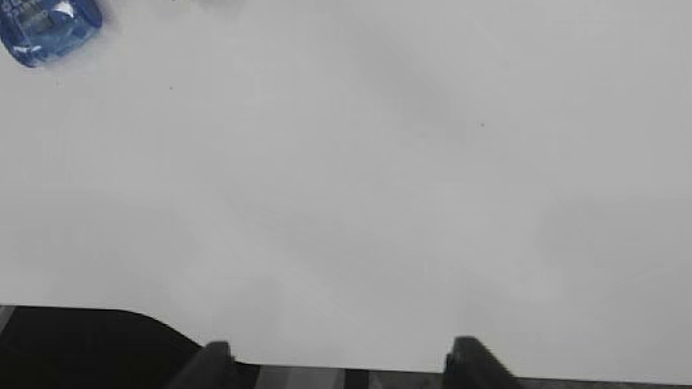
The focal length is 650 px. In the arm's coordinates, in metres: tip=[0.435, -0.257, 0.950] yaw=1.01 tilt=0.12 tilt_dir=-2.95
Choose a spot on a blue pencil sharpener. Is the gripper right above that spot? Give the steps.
Blue pencil sharpener: pixel (40, 7)
Where the gripper would land: (360, 156)
Error right in the image ≈ -0.120 m
Error up in the image ≈ 0.058 m
Image right, in the arm's axes = (cos(yaw), sin(yaw)) = (cos(1.01), sin(1.01)) = (0.532, 0.847)
Image up, in the arm's axes = (-sin(yaw), cos(yaw)) = (-0.847, 0.532)
Move = error right * image right + error up * image up = -0.120 * (0.532, 0.847) + 0.058 * (-0.847, 0.532) = (-0.113, -0.071) m
Goal = tip + move = (0.435, -0.257) + (-0.113, -0.071) = (0.322, -0.328) m
Distance to move = sqrt((-0.113)^2 + (-0.071)^2) = 0.133 m
Lined up (within 0.02 m)? 0.133 >= 0.02, so no
